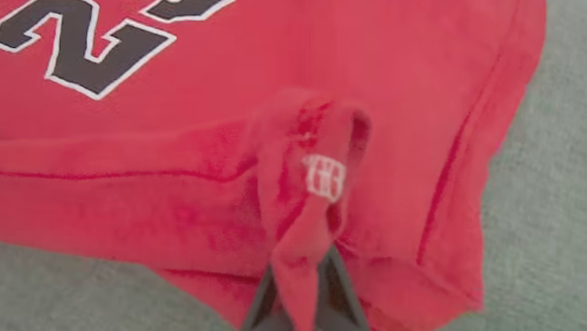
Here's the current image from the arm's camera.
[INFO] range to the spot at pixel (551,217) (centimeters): 18
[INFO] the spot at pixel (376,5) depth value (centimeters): 20
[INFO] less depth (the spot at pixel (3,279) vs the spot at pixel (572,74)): spot at pixel (3,279)
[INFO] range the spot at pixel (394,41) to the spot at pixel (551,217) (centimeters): 10
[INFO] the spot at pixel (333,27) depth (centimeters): 19
